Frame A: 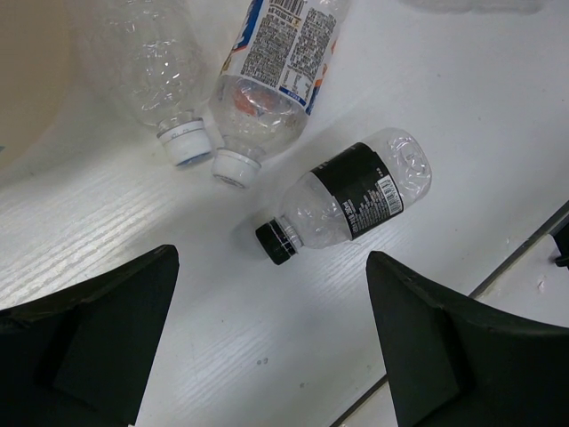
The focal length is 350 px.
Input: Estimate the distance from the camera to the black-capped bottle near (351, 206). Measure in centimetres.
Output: 23.8
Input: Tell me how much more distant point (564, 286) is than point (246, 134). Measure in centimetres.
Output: 14.3
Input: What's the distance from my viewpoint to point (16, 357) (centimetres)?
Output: 6.2
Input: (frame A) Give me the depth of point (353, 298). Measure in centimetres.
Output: 30.1
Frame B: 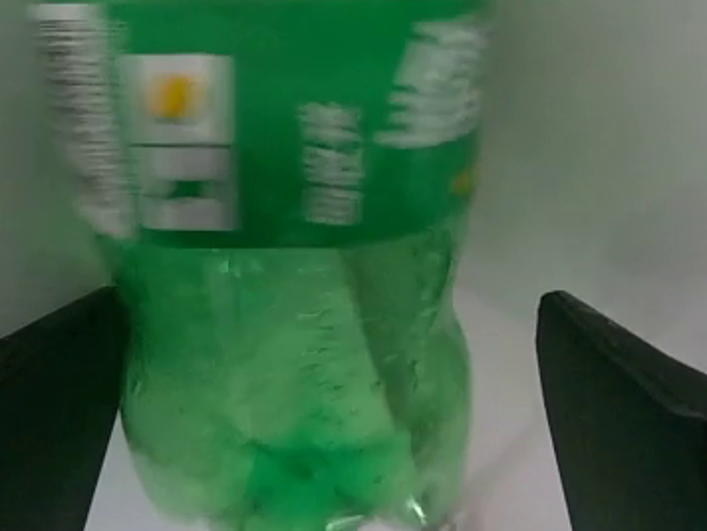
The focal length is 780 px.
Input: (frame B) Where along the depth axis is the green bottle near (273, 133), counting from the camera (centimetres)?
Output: 10.3
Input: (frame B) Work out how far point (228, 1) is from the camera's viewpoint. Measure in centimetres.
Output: 9.5
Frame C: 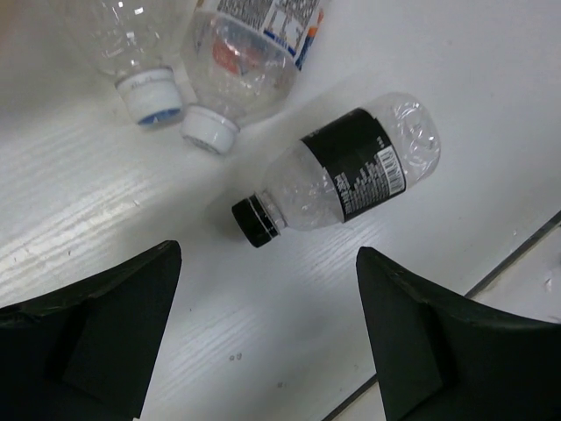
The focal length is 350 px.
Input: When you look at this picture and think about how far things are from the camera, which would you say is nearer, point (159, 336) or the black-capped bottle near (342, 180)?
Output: point (159, 336)
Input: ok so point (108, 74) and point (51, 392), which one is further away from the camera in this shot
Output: point (108, 74)
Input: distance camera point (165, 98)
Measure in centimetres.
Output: 18.3
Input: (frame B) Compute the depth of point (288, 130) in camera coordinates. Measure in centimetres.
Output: 10.3
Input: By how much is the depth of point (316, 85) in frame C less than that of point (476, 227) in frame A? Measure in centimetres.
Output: 9.0
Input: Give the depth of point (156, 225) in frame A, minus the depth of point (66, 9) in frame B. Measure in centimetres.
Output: 15.7
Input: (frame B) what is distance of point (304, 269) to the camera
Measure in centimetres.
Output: 11.8
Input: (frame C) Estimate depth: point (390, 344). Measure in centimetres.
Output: 10.3
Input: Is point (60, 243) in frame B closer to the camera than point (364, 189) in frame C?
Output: Yes.
